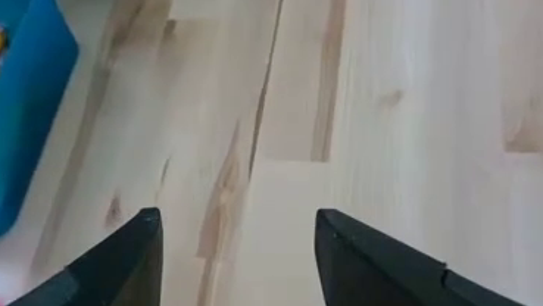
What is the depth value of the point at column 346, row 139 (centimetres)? About 28.3 centimetres from the camera.
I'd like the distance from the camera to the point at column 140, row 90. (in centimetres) I'd estimate 32.8 centimetres.
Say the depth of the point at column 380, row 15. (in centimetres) Somewhere near 31.8 centimetres.
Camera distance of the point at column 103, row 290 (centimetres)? Its depth is about 6.5 centimetres.
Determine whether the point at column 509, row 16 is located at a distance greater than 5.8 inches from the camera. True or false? true
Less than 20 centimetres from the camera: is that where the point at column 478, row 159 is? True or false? false
